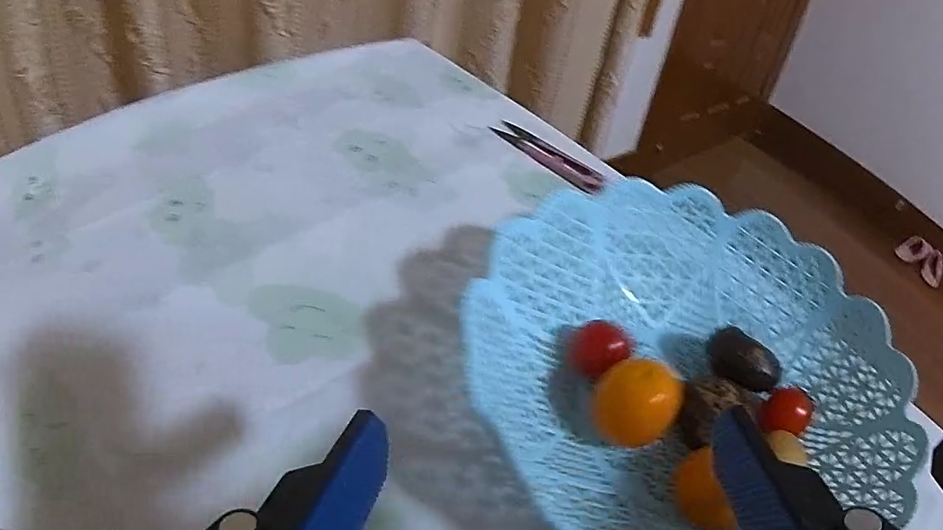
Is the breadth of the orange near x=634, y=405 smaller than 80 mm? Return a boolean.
true

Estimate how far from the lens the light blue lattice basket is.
289 mm

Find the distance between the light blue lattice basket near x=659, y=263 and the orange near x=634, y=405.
109 mm

